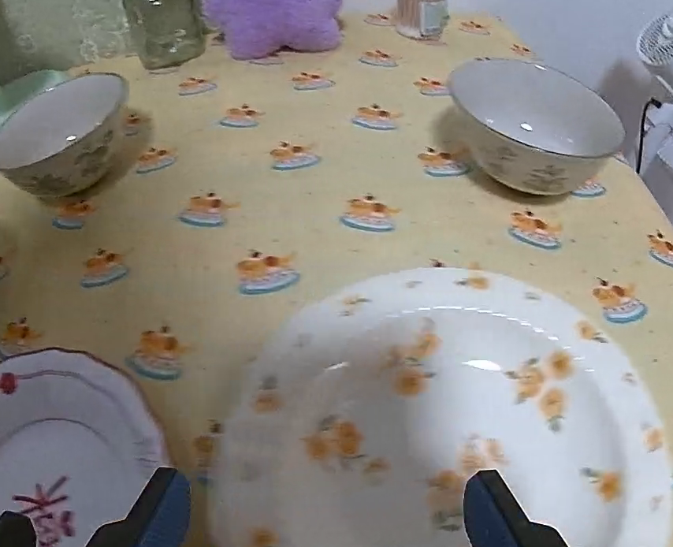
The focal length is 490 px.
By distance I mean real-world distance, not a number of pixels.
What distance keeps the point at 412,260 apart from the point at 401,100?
19.0 centimetres

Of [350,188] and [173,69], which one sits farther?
[173,69]

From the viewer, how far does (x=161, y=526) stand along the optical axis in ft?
0.29

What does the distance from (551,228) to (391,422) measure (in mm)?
192

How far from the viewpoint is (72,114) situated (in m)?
0.36

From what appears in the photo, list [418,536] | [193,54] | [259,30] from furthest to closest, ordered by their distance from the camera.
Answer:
1. [193,54]
2. [259,30]
3. [418,536]

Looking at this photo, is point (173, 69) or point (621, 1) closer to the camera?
point (173, 69)

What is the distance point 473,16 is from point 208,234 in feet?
1.57

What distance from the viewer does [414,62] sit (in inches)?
18.43

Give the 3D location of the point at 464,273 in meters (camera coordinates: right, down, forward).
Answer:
(0.066, -0.001, 0.246)

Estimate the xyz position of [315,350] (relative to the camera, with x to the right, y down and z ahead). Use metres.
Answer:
(-0.010, 0.035, 0.221)

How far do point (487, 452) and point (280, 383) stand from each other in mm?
104

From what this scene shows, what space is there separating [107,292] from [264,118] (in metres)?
0.20

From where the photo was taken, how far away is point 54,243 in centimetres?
33.2

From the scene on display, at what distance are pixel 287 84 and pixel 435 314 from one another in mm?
306

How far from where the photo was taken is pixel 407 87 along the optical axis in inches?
17.17

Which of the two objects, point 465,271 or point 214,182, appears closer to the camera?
point 465,271

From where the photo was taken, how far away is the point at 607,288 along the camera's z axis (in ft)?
0.95

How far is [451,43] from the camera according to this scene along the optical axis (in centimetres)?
50.1

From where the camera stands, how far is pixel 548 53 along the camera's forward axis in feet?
2.08

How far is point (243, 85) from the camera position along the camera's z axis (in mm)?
448

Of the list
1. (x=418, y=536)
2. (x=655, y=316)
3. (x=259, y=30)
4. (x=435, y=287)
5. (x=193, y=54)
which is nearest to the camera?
(x=418, y=536)

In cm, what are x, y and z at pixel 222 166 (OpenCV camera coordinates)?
(-8.8, -8.6, 37.0)
